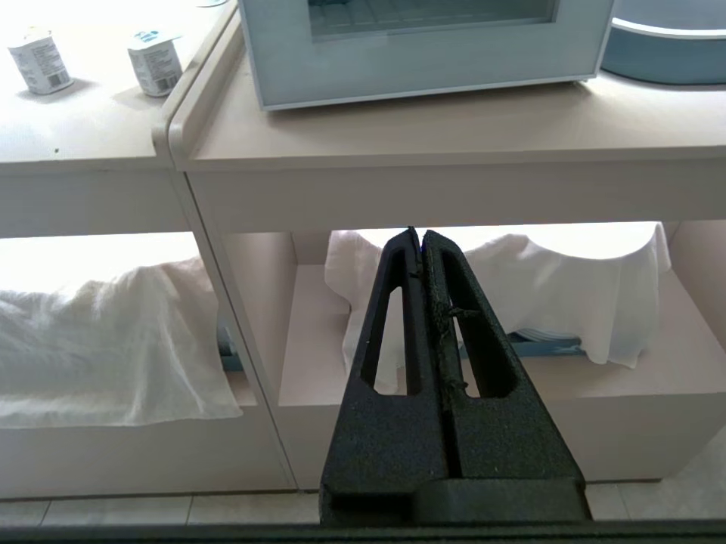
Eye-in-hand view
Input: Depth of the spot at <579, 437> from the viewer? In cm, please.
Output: approximately 93.7 cm
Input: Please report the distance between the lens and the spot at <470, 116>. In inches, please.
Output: approximately 20.5 in
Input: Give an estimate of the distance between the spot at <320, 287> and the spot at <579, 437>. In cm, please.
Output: approximately 59.0 cm
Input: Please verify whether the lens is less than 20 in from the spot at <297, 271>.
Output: no
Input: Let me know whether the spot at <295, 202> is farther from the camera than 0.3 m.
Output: yes
